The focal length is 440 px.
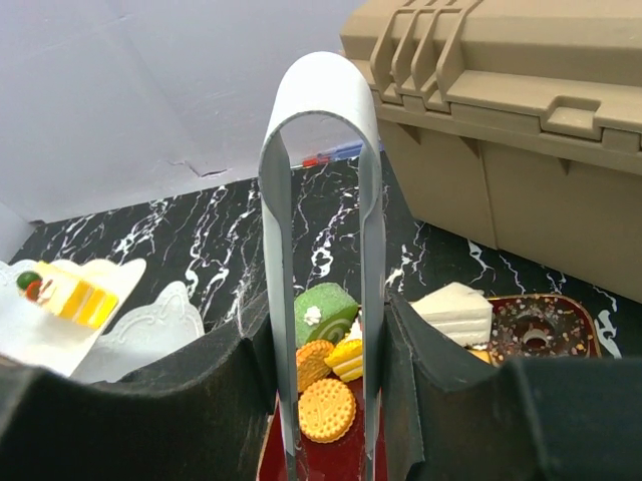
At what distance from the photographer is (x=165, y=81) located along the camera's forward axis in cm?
59.2

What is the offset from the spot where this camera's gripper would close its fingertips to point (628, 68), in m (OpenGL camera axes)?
(0.139, 0.099, -0.041)

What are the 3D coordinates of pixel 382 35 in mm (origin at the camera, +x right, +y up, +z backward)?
(41, 135, -284)

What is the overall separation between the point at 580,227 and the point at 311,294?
206mm

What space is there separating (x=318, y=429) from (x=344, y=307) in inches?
3.70

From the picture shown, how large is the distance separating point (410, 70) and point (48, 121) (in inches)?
23.54

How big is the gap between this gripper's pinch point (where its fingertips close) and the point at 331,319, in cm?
20.1

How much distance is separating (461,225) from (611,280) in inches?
5.14

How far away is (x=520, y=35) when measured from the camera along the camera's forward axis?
223 millimetres

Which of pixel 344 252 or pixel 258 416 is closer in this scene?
pixel 258 416

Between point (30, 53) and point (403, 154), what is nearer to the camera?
point (403, 154)

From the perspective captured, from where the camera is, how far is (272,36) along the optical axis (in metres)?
0.523

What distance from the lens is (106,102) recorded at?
2.060 ft

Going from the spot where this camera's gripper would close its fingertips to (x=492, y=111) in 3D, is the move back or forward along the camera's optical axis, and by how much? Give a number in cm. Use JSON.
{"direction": "forward", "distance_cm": 9.3}

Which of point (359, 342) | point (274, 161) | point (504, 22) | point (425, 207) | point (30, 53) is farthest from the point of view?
point (30, 53)

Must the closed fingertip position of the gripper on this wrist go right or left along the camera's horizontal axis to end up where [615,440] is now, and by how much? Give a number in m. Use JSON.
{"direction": "right", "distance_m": 0.017}

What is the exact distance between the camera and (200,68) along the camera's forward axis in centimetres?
57.0

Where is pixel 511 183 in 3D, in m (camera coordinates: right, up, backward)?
(0.137, 0.041, -0.304)

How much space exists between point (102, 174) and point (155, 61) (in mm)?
236

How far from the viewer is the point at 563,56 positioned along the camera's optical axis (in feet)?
0.689

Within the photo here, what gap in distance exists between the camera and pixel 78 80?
61.0 centimetres

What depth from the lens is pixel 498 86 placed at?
0.240m

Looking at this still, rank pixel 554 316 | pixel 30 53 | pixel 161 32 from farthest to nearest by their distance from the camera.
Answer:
pixel 30 53 → pixel 161 32 → pixel 554 316

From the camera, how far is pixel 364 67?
31.4 cm

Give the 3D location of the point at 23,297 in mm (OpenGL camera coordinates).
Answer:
(-208, -40, -318)

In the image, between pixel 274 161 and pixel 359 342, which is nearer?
pixel 274 161

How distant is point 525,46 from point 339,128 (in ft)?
1.249
